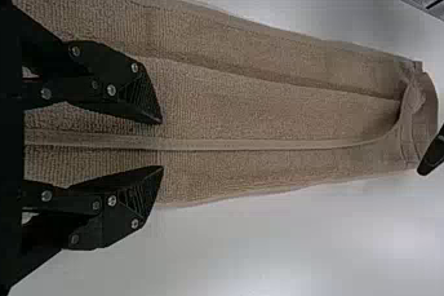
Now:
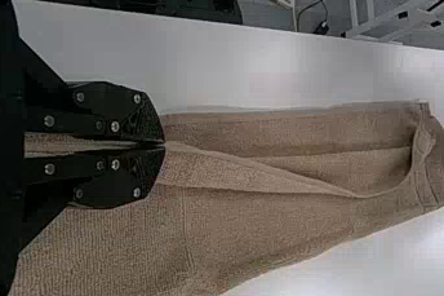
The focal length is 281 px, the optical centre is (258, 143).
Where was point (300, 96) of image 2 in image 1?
[289, 17]
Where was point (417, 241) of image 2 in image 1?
[389, 203]
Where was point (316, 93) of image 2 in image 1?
[307, 20]
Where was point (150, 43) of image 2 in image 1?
out of view
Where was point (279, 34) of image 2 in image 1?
out of view
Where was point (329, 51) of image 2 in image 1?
out of view
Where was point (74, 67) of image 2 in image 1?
out of view
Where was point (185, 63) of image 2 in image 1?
out of view
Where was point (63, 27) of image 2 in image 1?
out of view
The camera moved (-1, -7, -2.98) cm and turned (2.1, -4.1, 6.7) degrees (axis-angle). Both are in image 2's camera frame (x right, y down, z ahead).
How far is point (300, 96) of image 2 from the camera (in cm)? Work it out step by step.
Same point in image 1: (289, 17)
Lens distortion: small
With the camera's turn undone = (289, 17) rotated by (-2.1, 4.1, -6.7) degrees = (295, 24)
Shift in y = 24 - 96 = -72 px
Pixels from centre = 24 - 143 = -119 px
Depth = (focal length * move down - pixels from centre * move ahead) / shift = (281 * (-7) - (-119) * (-2.98)) / (-72) = (-1967 - 354.62) / (-72) = -2321.62 / (-72) = 32.2 cm
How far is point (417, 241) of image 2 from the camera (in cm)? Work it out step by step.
Same point in image 1: (389, 203)
Lens distortion: small
With the camera's turn undone = (389, 203) rotated by (-2.1, 4.1, -6.7) degrees = (423, 199)
Shift in y = 199 - 241 = -42 px
Pixels from centre = 199 - 143 = 56 px
Depth = (focal length * move down - pixels from centre * move ahead) / shift = (281 * (-7) - 56 * (-2.98)) / (-42) = (-1967 - (-166.88)) / (-42) = -1800.12 / (-42) = 42.9 cm
